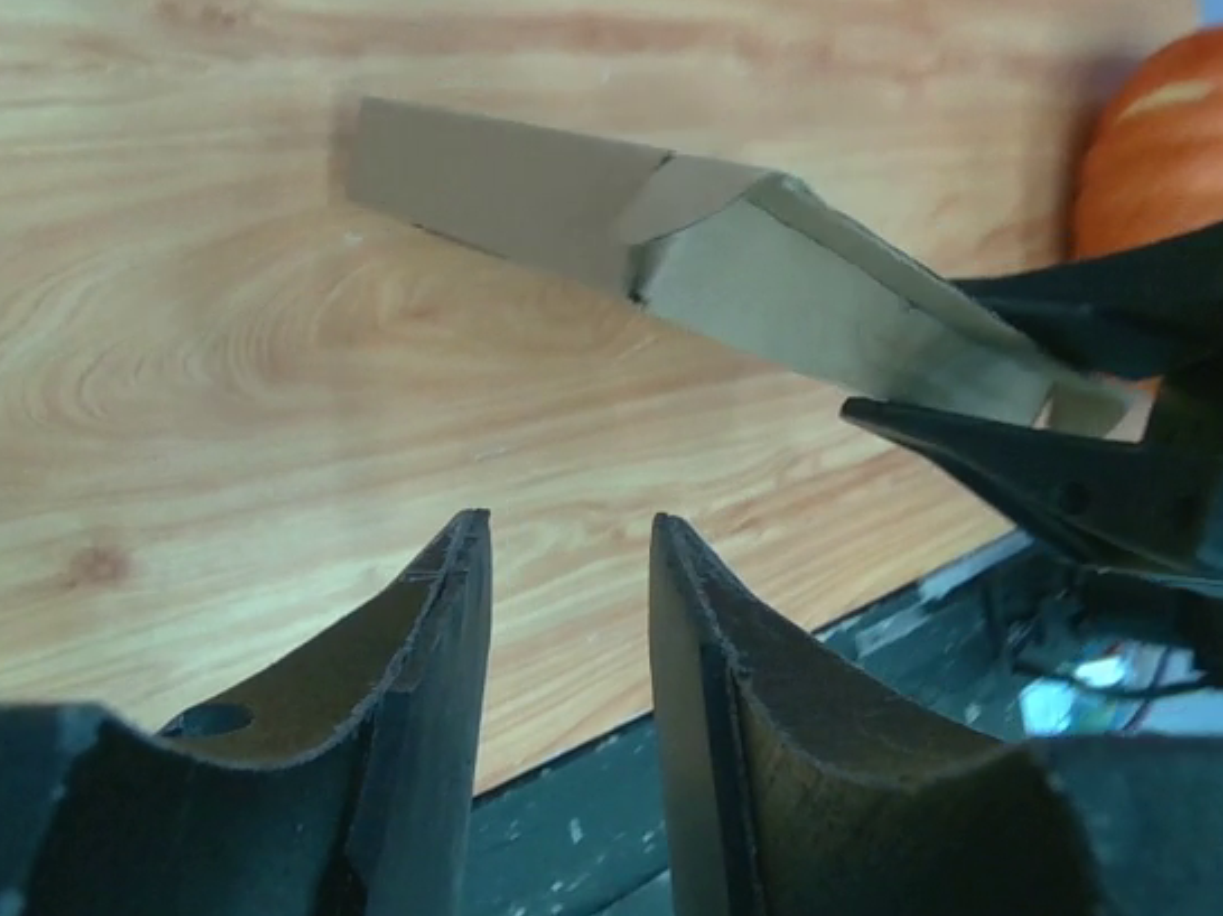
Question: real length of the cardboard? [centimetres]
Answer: about 24.4 cm

